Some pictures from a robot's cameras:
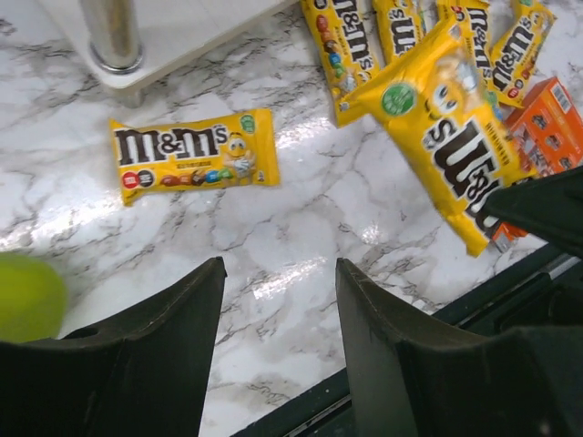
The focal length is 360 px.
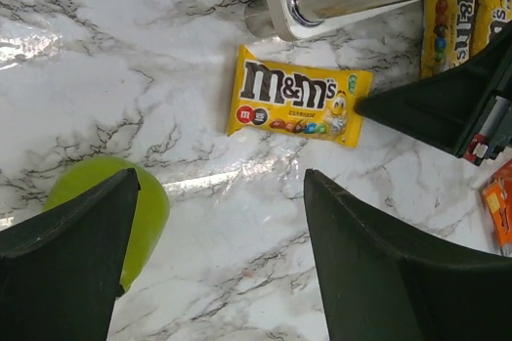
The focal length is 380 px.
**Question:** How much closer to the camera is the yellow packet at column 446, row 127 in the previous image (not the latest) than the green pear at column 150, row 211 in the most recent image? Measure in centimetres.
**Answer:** 3.5

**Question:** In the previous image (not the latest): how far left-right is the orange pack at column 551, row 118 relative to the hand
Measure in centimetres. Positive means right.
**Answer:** 30.7

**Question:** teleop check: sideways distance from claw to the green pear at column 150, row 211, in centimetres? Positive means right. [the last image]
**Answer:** -3.9

